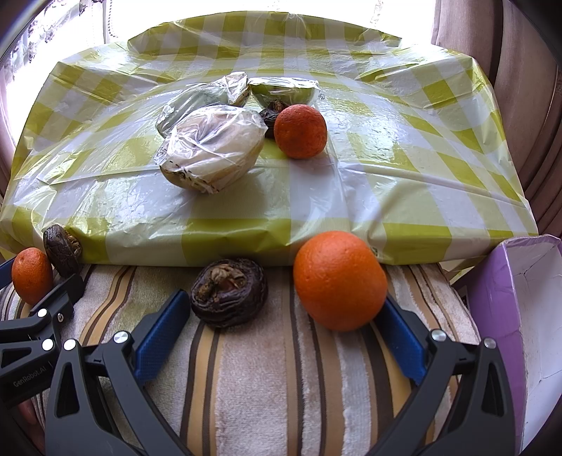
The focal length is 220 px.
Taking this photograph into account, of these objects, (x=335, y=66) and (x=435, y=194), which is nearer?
(x=435, y=194)

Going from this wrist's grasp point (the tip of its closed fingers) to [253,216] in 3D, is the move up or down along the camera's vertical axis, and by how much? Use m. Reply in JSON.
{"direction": "up", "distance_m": 0.044}

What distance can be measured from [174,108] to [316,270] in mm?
165

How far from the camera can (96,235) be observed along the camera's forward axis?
0.102 metres

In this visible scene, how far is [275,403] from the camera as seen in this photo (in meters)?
0.061

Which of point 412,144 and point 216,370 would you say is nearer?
point 216,370

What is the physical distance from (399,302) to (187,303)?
4.35 inches

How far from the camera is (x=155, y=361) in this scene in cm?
6.3

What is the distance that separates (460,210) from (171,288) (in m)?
0.210

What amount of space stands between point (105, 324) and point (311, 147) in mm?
161

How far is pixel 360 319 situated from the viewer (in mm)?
75

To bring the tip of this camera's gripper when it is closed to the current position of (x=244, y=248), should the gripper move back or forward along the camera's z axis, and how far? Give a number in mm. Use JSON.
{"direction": "back", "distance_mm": 23}

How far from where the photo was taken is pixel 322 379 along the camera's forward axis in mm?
69

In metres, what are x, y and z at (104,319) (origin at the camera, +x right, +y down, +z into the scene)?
(-0.092, 0.046, 0.078)

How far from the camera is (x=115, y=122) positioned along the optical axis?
0.219 m

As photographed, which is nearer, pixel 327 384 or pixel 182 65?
pixel 327 384

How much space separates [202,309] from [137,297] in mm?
44

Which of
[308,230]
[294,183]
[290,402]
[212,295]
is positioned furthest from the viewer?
[294,183]

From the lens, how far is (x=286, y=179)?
134mm

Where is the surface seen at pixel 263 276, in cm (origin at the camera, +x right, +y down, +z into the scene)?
(-0.8, 2.1, 9.7)

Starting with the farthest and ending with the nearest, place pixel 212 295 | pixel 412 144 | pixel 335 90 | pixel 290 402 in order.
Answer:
pixel 335 90 → pixel 412 144 → pixel 212 295 → pixel 290 402

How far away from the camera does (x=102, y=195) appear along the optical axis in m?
0.123

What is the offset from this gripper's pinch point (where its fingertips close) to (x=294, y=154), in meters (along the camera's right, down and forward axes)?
(0.009, -0.088, 0.009)

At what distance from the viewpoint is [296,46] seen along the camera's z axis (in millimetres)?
411

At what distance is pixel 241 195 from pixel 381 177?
99 millimetres

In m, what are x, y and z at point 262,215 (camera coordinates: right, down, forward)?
(-0.009, -0.008, 0.114)

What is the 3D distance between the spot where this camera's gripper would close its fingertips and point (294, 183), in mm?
67
